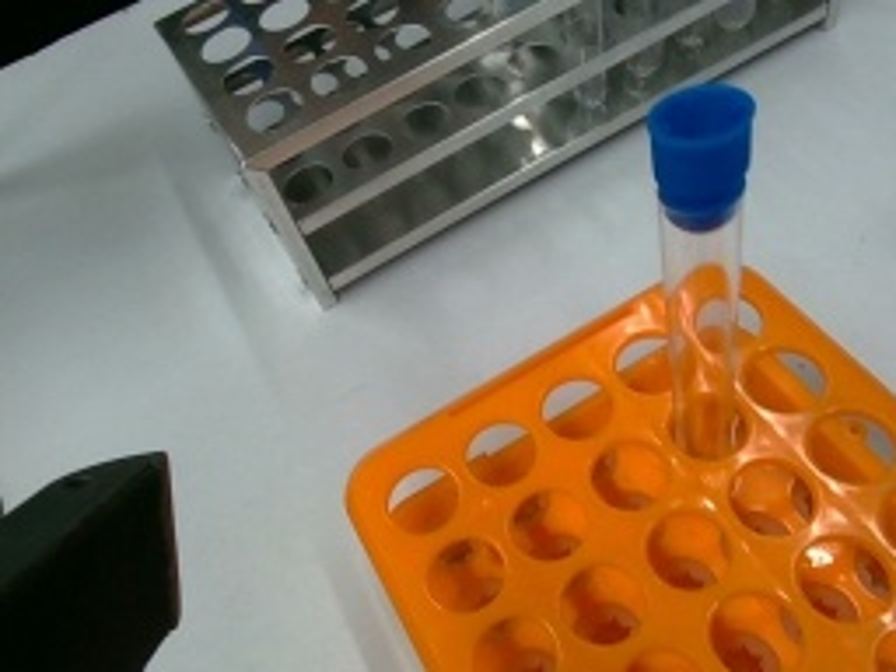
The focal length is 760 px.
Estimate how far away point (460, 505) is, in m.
0.184
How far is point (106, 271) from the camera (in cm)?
33.0
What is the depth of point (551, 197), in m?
0.298
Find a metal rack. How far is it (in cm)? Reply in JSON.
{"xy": [330, 64], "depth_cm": 24.8}
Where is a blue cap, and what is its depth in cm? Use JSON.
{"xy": [701, 113], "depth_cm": 12.0}
